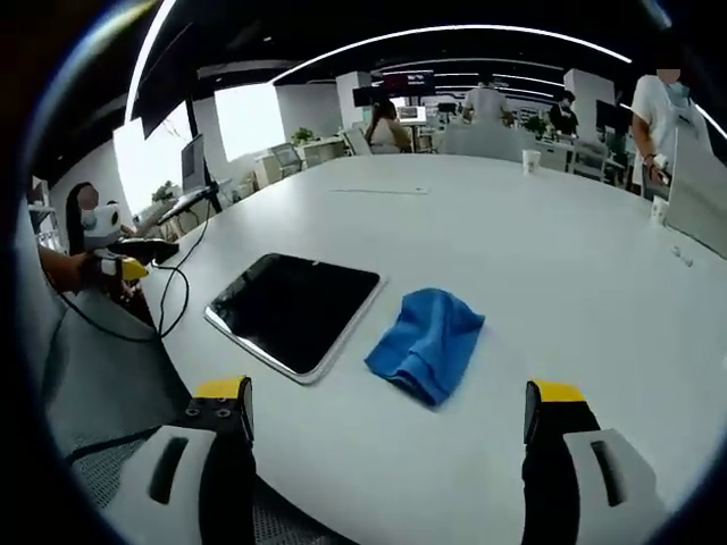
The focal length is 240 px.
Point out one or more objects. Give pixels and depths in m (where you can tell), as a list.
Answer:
- mirror (293, 309)
- cloth (428, 341): 0.186 m

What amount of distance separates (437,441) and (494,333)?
0.115 metres

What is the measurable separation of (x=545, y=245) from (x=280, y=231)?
0.493 m

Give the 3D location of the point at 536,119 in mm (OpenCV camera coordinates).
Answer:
(2415, -2359, 2408)

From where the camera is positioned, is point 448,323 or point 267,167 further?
point 267,167

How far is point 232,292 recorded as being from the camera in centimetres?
30.6

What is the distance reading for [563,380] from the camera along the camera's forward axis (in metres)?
0.145

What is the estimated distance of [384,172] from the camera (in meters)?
0.749

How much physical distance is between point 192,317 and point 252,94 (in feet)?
16.589

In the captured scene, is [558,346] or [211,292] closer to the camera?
[558,346]

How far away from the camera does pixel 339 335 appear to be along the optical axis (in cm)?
22.3

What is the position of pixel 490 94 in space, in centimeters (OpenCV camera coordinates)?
(118.1, -188.7, 173.8)

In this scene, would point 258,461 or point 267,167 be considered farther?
point 267,167

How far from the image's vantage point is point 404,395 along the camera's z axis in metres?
0.172

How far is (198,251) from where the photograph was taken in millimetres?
480

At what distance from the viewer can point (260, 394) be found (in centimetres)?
18.1

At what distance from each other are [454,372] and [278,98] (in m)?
5.467

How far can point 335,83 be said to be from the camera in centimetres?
444.0
